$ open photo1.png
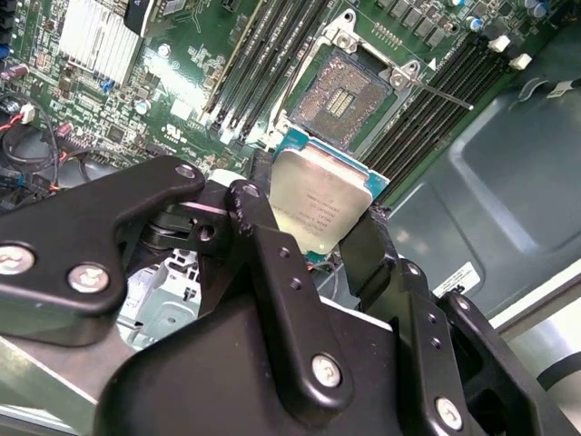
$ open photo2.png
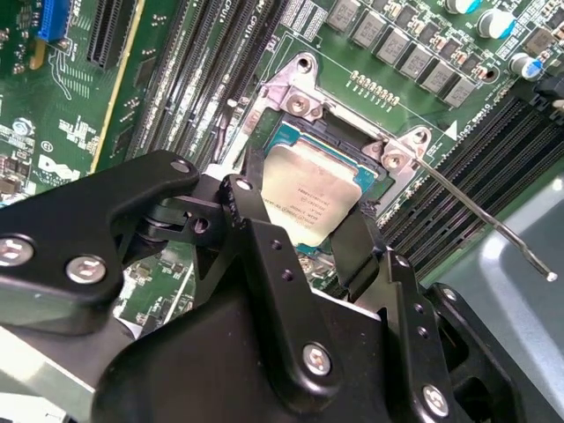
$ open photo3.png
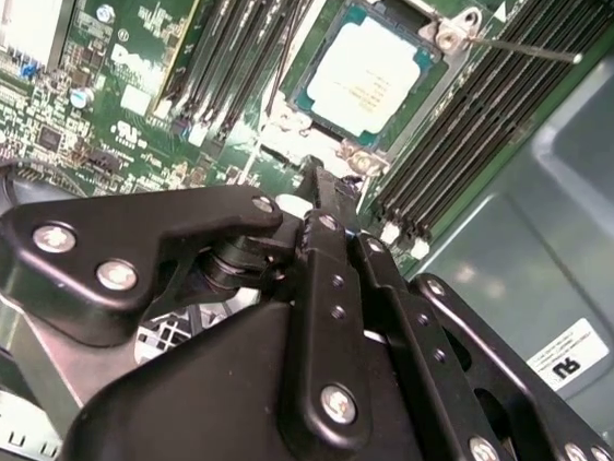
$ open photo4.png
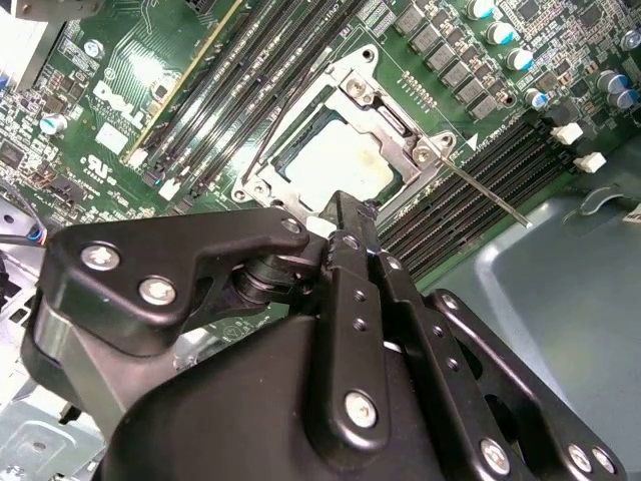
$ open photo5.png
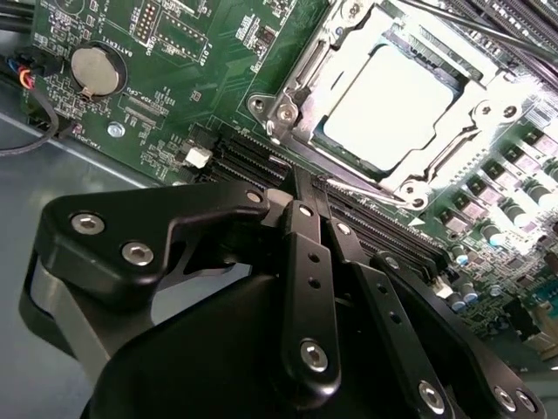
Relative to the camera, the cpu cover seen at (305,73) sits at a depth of 14 centimetres.
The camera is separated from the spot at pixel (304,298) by 8 centimetres.
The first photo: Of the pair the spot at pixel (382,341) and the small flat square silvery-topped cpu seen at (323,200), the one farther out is the small flat square silvery-topped cpu seen at (323,200).
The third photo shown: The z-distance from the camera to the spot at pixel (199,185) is 25 centimetres.
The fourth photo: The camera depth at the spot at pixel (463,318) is 11 centimetres.
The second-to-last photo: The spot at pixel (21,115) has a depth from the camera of 20 centimetres.
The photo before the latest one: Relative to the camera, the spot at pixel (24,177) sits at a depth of 21 centimetres.
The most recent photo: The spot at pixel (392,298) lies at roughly 9 centimetres from the camera.
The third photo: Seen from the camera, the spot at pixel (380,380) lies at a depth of 8 centimetres.
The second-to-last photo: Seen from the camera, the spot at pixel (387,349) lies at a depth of 9 centimetres.
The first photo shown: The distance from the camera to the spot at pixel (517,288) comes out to 17 centimetres.
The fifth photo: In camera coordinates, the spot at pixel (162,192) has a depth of 9 centimetres.
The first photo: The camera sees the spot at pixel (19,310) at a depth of 5 centimetres.
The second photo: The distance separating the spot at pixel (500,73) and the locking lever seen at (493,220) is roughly 6 centimetres.
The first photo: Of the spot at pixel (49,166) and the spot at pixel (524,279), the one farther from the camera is the spot at pixel (49,166).
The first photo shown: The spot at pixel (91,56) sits 24 centimetres from the camera.
